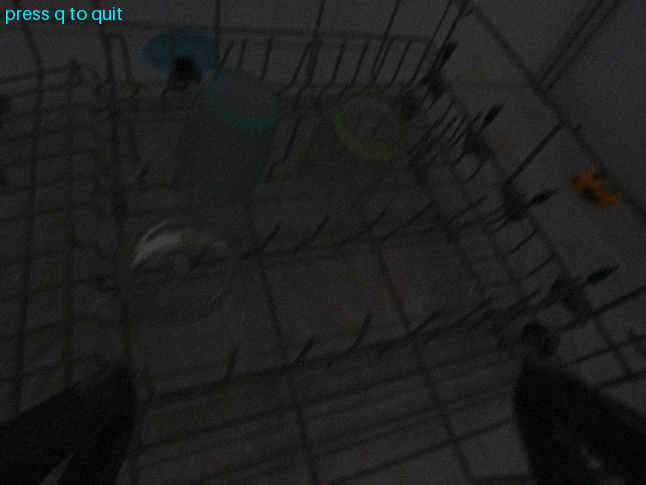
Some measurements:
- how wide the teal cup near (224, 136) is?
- Roughly 6.8 centimetres.
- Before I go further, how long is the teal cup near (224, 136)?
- It's 11.5 centimetres long.
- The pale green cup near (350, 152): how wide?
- Close to 7.1 centimetres.
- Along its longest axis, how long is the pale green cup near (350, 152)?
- I'd say 11.4 centimetres.
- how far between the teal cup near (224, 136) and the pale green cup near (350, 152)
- Best guess: 9.6 centimetres.
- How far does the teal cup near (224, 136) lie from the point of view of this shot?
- 28.1 centimetres from the camera.
